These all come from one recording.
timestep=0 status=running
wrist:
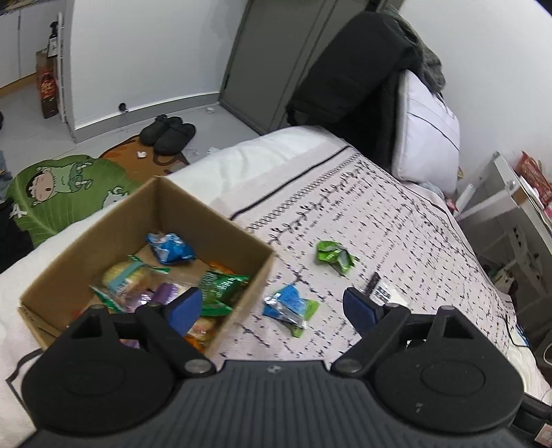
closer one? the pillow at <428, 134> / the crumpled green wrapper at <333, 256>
the crumpled green wrapper
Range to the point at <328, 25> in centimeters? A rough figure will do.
about 83 cm
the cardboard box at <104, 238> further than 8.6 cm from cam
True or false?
true
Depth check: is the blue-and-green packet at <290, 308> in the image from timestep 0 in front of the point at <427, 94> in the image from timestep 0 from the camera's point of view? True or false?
true
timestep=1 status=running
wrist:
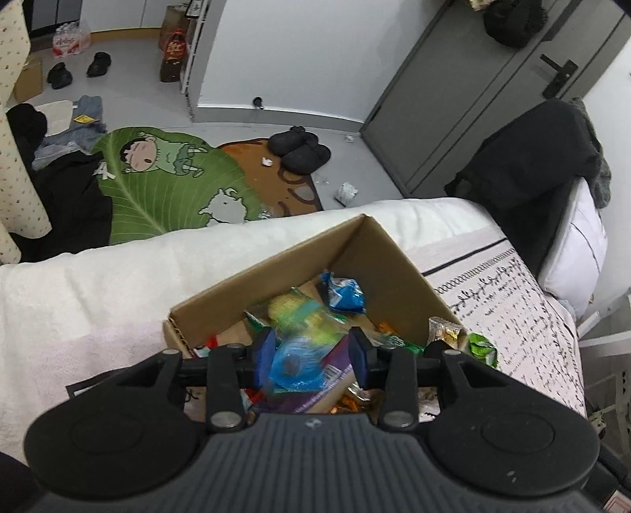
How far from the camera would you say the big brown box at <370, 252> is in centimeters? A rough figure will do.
about 28 cm
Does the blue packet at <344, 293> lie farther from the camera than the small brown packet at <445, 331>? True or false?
true
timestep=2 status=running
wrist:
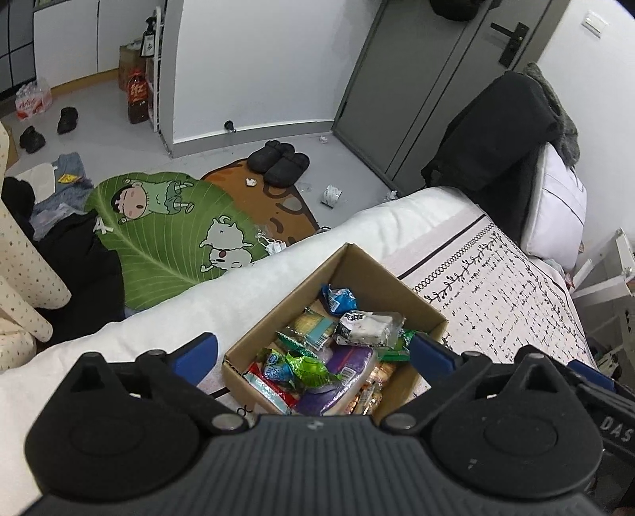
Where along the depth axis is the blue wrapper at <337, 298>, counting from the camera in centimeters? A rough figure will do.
about 36 cm
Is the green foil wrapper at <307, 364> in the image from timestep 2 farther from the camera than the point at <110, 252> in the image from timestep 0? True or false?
true
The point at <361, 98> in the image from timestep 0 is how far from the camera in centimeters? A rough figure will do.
about 48 cm
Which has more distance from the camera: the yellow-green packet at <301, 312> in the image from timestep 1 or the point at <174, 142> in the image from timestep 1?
the point at <174, 142> in the image from timestep 1
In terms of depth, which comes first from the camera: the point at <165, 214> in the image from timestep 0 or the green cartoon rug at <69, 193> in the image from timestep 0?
the point at <165, 214> in the image from timestep 0
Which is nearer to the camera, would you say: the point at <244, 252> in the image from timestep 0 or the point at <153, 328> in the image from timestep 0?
the point at <153, 328> in the image from timestep 0
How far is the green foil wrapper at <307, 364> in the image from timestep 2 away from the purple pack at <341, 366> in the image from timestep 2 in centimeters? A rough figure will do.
about 4 cm
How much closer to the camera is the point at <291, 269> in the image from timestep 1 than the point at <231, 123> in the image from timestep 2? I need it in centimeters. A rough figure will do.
91 cm
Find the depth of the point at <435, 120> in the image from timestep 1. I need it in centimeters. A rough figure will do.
about 113 cm
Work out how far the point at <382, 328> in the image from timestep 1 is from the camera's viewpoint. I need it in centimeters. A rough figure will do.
about 29 cm
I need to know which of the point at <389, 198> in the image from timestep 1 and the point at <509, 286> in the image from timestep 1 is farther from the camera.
the point at <389, 198> in the image from timestep 1
